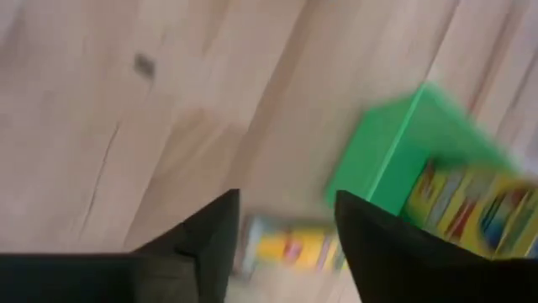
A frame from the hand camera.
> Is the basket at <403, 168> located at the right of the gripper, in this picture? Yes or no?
Yes
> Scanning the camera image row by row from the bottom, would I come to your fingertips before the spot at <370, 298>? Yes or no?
No
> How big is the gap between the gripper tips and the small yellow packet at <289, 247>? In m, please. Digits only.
0.106
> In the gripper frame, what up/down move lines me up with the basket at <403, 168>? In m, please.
0.049 down
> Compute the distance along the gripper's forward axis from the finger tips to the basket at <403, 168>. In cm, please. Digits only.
14.1
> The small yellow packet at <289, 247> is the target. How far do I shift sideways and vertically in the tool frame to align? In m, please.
0.005 right, then 0.080 down
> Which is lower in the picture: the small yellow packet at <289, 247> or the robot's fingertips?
The small yellow packet at <289, 247>
